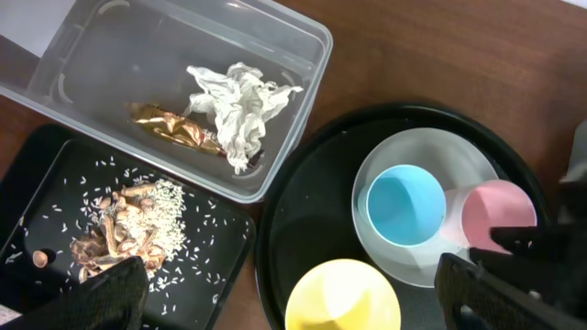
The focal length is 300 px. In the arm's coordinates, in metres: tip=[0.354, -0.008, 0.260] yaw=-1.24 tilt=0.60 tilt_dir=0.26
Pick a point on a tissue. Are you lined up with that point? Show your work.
Tissue: pixel (235, 105)
Going straight down, the gripper lands at: (282, 226)
Offset right in the picture: about -0.054 m
Offset up in the picture: about 0.132 m
Picture right, in the arm's axes = (cos(yaw), sin(yaw)) = (cos(-1.24), sin(-1.24)) = (0.325, -0.946)
Picture up, in the arm's axes = (-sin(yaw), cos(yaw)) = (0.946, 0.325)
Move = offset right * picture right + offset up * picture up = -0.054 * (0.325, -0.946) + 0.132 * (0.946, 0.325) = (0.107, 0.094) m
New position = tip + move = (0.354, -0.008) + (0.107, 0.094) = (0.461, 0.086) m
Length of the move = sqrt(0.107^2 + 0.094^2) = 0.142 m
Lined up (within 0.02 m)? 0.142 >= 0.02, so no
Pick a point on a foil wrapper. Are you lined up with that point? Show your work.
Foil wrapper: pixel (169, 128)
Going straight down, the gripper lands at: (282, 226)
Offset right in the picture: about -0.132 m
Offset up in the picture: about 0.110 m
Picture right, in the arm's axes = (cos(yaw), sin(yaw)) = (cos(-1.24), sin(-1.24)) = (0.325, -0.946)
Picture up, in the arm's axes = (-sin(yaw), cos(yaw)) = (0.946, 0.325)
Move = offset right * picture right + offset up * picture up = -0.132 * (0.325, -0.946) + 0.110 * (0.946, 0.325) = (0.061, 0.161) m
New position = tip + move = (0.354, -0.008) + (0.061, 0.161) = (0.415, 0.153) m
Length of the move = sqrt(0.061^2 + 0.161^2) = 0.172 m
Lined up (within 0.02 m)? 0.172 >= 0.02, so no
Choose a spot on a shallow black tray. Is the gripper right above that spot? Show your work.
Shallow black tray: pixel (37, 183)
Going straight down, the gripper lands at: (282, 226)
Offset right in the picture: about -0.290 m
Offset up in the picture: about 0.047 m
Picture right, in the arm's axes = (cos(yaw), sin(yaw)) = (cos(-1.24), sin(-1.24)) = (0.325, -0.946)
Picture up, in the arm's axes = (-sin(yaw), cos(yaw)) = (0.946, 0.325)
Move = offset right * picture right + offset up * picture up = -0.290 * (0.325, -0.946) + 0.047 * (0.946, 0.325) = (-0.050, 0.290) m
New position = tip + move = (0.354, -0.008) + (-0.050, 0.290) = (0.304, 0.282) m
Length of the move = sqrt((-0.050)^2 + 0.290^2) = 0.294 m
Lined up (within 0.02 m)? 0.294 >= 0.02, so no
